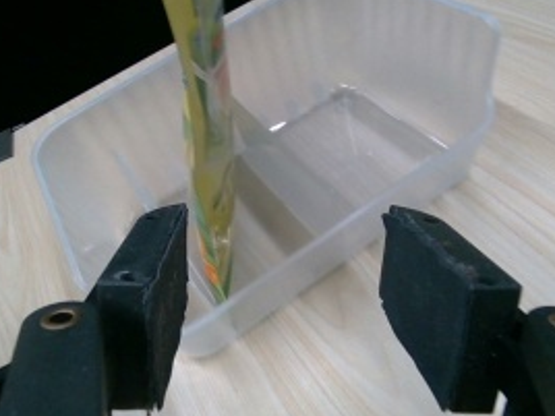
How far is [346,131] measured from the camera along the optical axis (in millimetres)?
334

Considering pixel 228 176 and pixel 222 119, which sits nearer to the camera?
pixel 222 119

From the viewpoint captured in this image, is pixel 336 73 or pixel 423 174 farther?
pixel 336 73

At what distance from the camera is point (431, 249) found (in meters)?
0.08

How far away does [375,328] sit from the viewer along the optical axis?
0.797 feet

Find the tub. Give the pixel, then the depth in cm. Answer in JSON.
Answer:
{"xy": [425, 90], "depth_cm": 29.9}

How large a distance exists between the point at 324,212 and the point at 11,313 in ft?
0.73

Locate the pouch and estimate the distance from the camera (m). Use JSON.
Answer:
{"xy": [206, 112], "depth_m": 0.153}

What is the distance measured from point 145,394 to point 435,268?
0.05 m

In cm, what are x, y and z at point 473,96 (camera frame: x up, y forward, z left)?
(6.4, 26.5, -11.1)

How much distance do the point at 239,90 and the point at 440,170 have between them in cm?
14.3

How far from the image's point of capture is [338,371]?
233 mm

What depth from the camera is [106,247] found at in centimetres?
30.4

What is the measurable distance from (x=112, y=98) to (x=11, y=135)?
0.23 metres

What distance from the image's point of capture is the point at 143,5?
2.804 feet

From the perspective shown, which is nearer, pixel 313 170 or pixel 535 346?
pixel 535 346

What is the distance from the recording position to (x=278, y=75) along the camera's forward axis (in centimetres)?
32.3

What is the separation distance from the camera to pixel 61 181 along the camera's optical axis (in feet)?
0.83

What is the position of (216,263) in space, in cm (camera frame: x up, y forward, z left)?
(-2.7, 21.4, 2.9)
